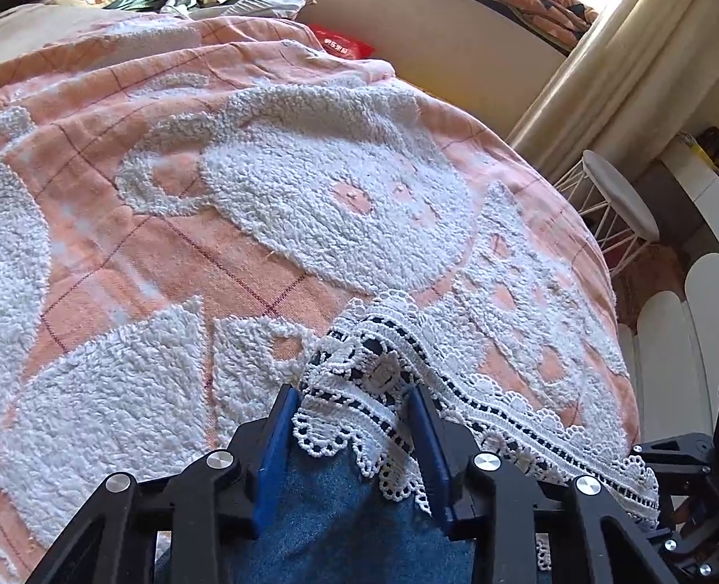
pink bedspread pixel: (182, 121)
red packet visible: yep
